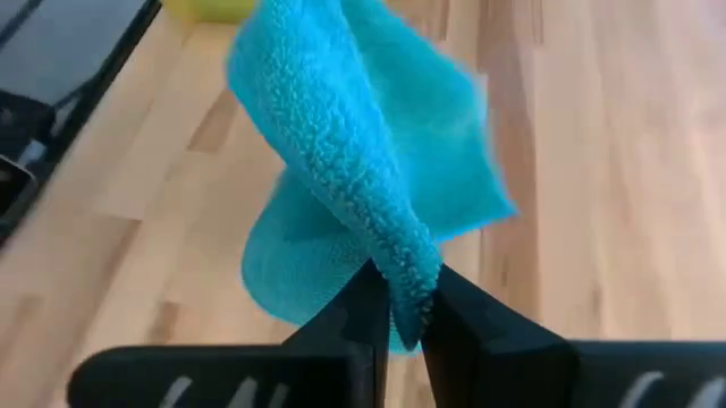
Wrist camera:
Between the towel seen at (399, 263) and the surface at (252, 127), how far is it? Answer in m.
0.282 m

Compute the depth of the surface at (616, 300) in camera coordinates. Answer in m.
0.259 m

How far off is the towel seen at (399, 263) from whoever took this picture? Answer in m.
0.087 m

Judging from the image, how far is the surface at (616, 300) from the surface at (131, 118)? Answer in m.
0.431 m

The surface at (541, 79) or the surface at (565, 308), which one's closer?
the surface at (565, 308)

